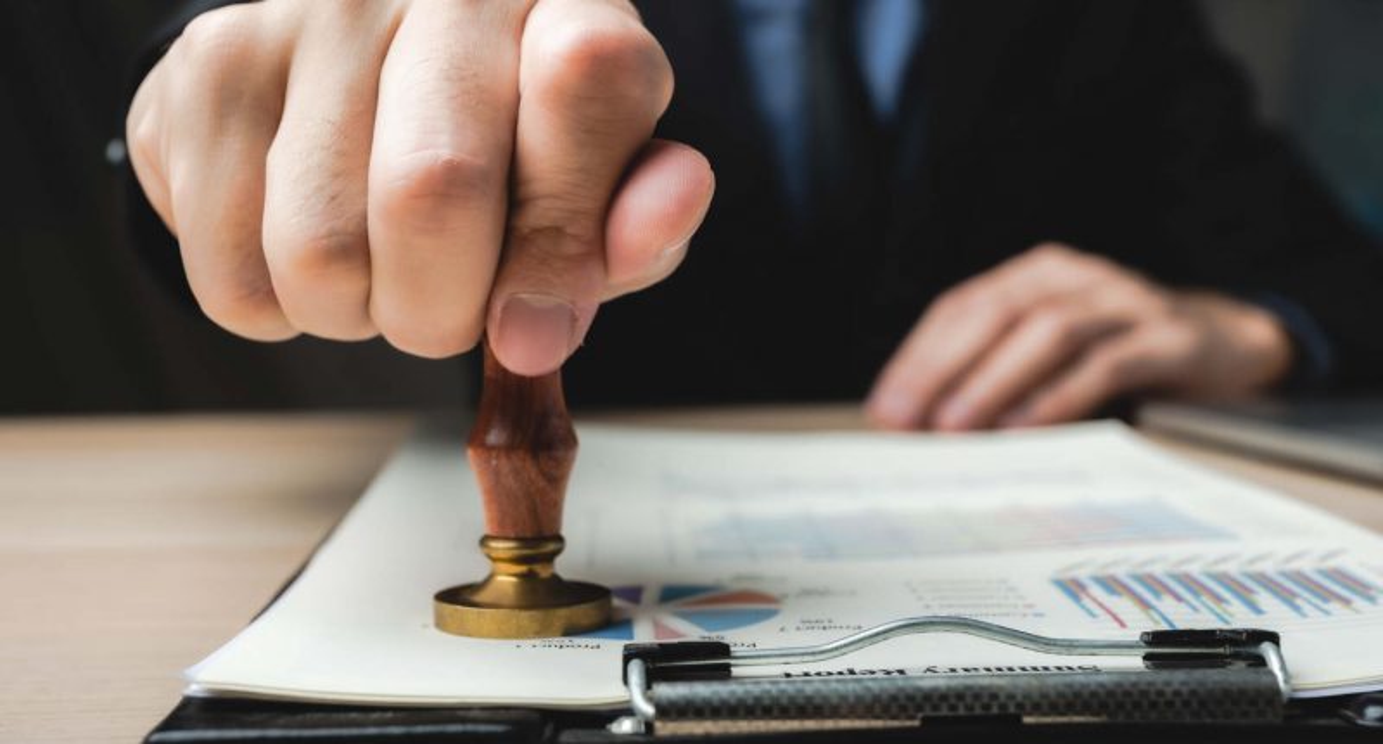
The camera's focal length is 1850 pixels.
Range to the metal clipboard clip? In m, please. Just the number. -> 0.236
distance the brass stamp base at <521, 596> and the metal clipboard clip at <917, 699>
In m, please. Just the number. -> 0.070
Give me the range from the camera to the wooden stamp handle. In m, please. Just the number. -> 0.281
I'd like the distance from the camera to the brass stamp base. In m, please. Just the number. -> 0.279
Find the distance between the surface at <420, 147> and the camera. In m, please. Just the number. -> 0.263
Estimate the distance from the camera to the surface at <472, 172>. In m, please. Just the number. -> 0.263
